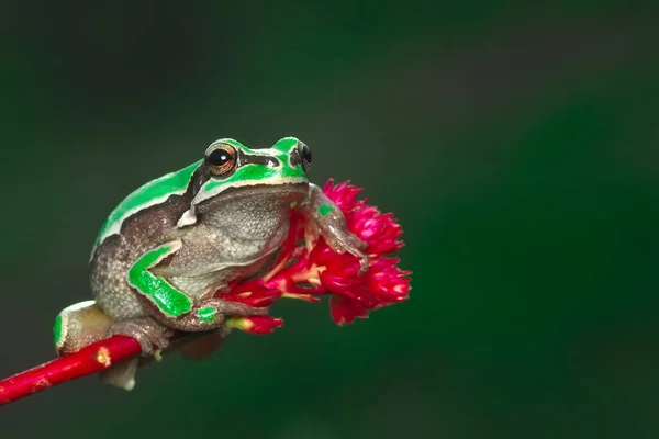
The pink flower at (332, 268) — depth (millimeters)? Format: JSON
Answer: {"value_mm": 173}
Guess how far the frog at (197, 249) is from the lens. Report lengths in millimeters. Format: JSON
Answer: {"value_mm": 177}
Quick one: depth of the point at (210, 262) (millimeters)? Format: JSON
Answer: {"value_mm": 177}
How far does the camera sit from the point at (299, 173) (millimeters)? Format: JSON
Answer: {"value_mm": 170}
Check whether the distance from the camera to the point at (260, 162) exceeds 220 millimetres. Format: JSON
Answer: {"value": false}
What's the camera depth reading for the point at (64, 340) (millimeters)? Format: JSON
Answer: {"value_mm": 176}
